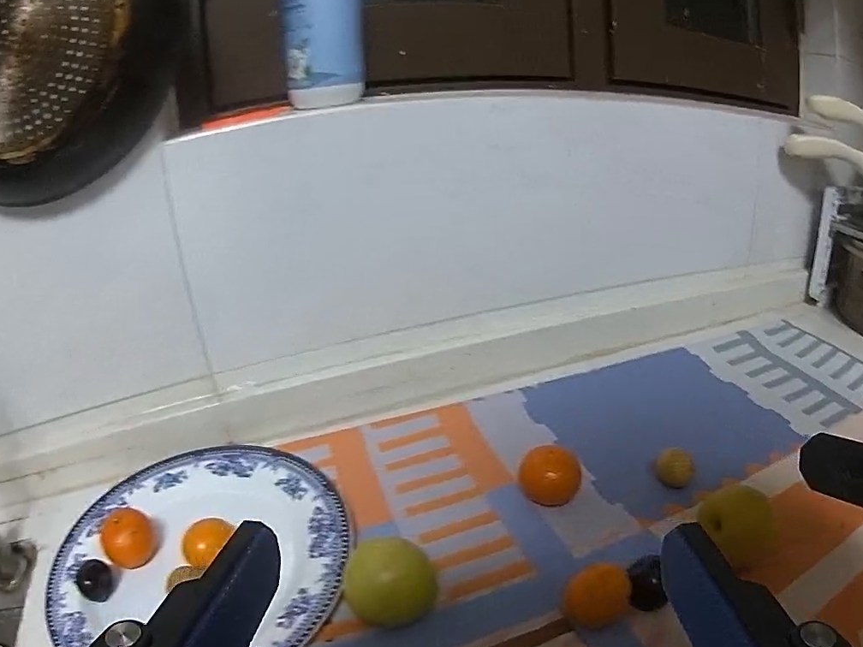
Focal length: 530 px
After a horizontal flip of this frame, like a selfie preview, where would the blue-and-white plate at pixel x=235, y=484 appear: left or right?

right

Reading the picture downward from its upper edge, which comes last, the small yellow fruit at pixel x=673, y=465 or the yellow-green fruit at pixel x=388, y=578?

the yellow-green fruit

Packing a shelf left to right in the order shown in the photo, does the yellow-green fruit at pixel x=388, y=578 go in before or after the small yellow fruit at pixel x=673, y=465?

before

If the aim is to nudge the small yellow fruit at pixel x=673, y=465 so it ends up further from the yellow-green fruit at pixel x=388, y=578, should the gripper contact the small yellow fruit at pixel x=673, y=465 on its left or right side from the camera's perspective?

left

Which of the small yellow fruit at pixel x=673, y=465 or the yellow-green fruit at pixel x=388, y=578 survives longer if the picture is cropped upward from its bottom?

the small yellow fruit

